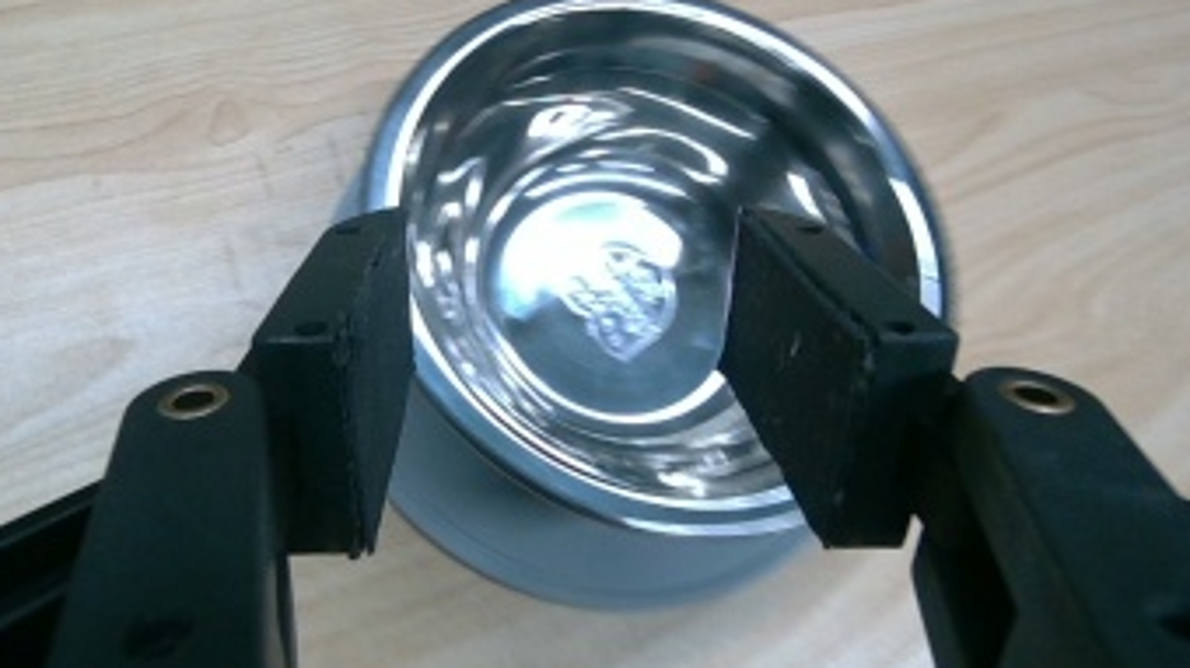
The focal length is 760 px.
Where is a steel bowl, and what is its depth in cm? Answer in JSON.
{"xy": [614, 113], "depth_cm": 21.4}
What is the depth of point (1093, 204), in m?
0.269
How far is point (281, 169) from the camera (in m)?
0.216
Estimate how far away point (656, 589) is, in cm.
18.6
